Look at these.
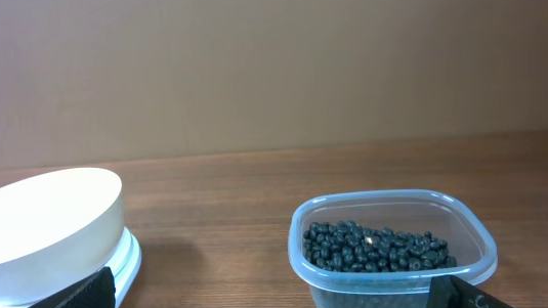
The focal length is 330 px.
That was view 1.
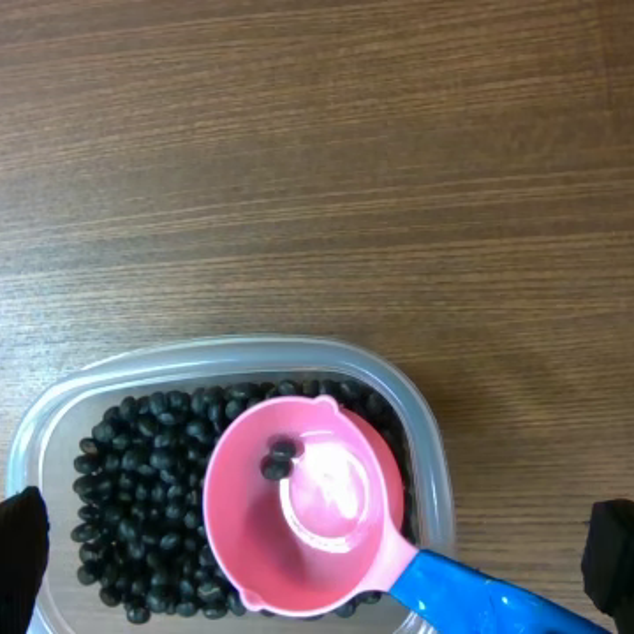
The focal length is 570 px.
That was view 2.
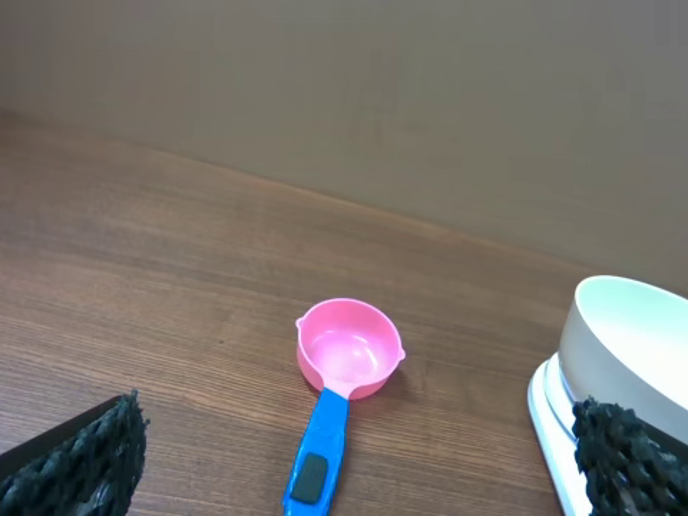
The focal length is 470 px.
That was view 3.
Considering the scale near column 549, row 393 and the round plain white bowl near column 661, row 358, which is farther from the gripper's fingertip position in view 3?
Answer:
the round plain white bowl
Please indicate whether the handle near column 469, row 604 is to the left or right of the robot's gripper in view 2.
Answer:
right
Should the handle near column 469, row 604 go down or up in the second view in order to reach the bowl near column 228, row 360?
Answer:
up
